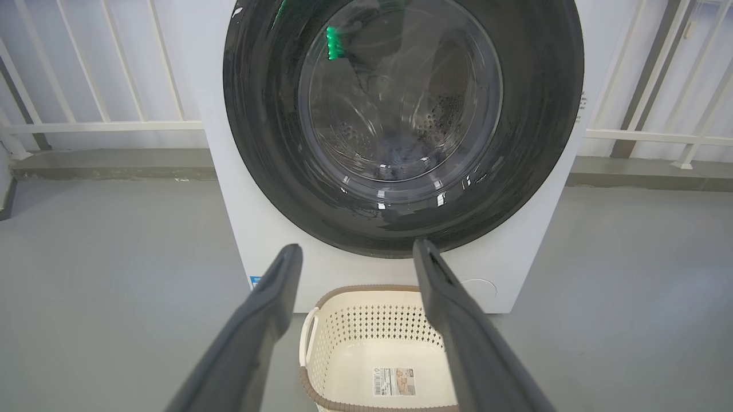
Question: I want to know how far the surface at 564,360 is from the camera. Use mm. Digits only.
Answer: 524

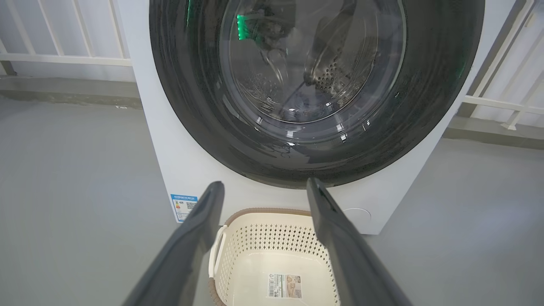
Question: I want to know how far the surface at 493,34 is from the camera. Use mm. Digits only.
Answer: 287

